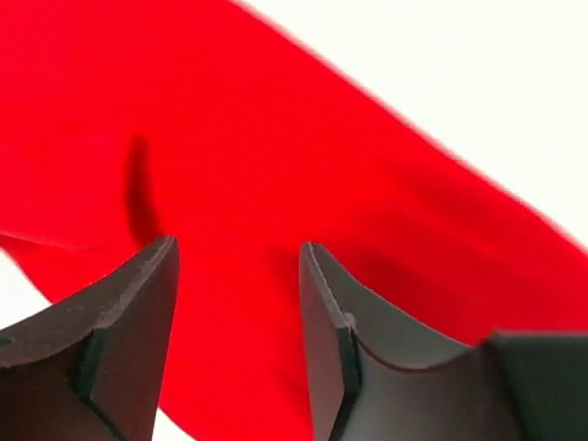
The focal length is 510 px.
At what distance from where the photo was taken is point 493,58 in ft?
0.669

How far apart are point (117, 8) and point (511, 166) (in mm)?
207

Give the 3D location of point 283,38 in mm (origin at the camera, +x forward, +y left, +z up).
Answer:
(231, 5, 83)

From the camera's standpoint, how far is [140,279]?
11.1 centimetres

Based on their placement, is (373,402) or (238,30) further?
(238,30)

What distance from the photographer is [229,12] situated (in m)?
0.238

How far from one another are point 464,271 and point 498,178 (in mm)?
42

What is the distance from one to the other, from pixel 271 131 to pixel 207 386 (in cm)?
14.6

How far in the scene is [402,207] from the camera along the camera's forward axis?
0.751 ft

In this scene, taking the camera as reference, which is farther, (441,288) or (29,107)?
(29,107)

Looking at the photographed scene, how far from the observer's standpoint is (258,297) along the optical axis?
26.4 cm

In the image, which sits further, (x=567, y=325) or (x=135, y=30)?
(x=135, y=30)

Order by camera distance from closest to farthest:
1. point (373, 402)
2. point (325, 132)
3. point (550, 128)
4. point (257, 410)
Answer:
1. point (373, 402)
2. point (550, 128)
3. point (325, 132)
4. point (257, 410)

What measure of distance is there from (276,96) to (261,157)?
1.19 inches

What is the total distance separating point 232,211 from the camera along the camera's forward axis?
0.260 m

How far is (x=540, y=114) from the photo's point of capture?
0.203 m

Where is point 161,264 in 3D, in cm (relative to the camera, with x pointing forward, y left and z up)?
(13.2, 3.5, -1.2)

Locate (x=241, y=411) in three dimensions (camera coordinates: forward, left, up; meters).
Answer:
(0.282, 0.029, -0.104)

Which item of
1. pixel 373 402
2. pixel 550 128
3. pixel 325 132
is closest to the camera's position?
pixel 373 402

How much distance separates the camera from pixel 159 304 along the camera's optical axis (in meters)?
0.131

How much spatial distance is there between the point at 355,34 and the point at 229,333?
16.1 cm

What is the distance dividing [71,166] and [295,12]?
0.153 metres

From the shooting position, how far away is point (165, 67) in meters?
0.257
